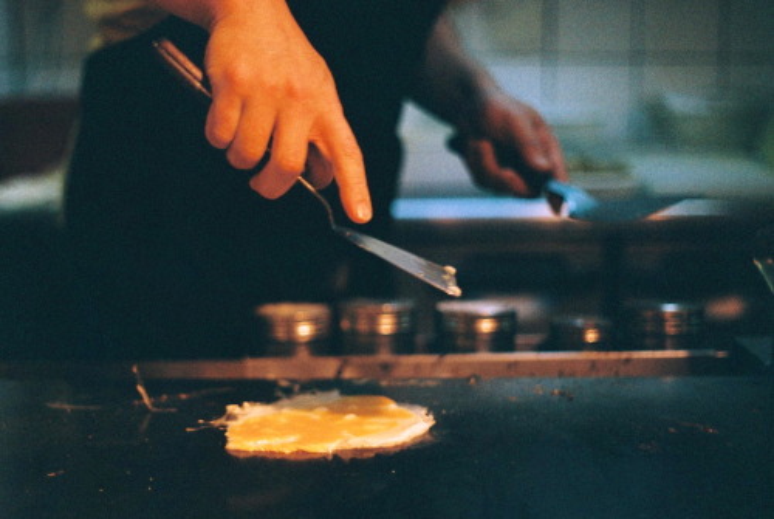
farther from lens, the metal tin container at column 664, row 324 or the egg on griddle at column 324, row 425 = the metal tin container
estimated depth of the metal spatula at column 355, row 237 = 34.6 inches
line length the metal tin container at column 664, row 324 to the metal spatula at column 355, row 237 = 10.1 inches
straight-line distance point column 138, row 203 to the egg on griddle at column 324, row 425 = 14.4 inches
point column 95, row 222 distance from lens = 45.3 inches
point column 138, row 203 camera range = 44.6 inches
